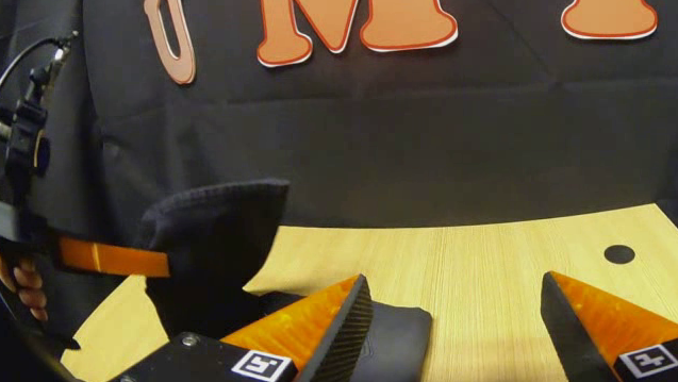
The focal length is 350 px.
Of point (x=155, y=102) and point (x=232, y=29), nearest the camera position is point (x=232, y=29).
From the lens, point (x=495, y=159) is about 20.2 inches away.
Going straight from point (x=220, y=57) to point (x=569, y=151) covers 27.1 inches.
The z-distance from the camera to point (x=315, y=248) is 27.3 inches.
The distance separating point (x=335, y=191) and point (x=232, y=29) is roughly 16.4 inches.
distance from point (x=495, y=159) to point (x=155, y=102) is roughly 32.6 inches
